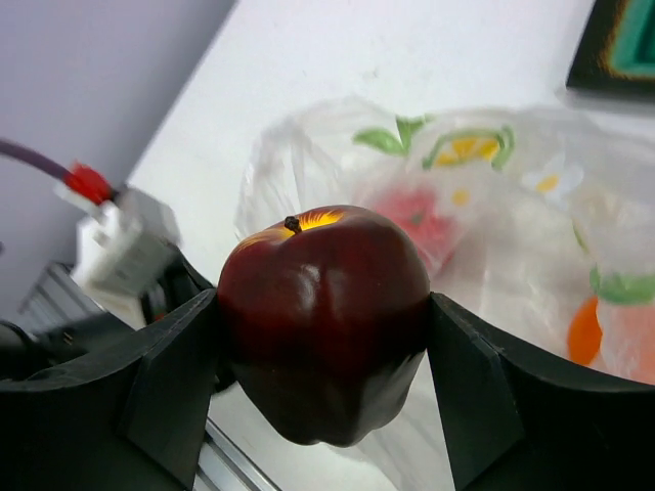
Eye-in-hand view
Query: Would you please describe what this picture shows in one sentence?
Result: A black gripper holds a shiny dark red apple above a white surface with a thin, see-through plastic bag lying on it.
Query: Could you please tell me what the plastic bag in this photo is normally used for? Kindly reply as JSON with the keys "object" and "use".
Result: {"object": "plastic bag", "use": "holding and carrying items"}
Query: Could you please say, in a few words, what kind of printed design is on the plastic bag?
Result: Colourful flowers and green leaves
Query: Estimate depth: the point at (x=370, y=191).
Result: 400 millimeters
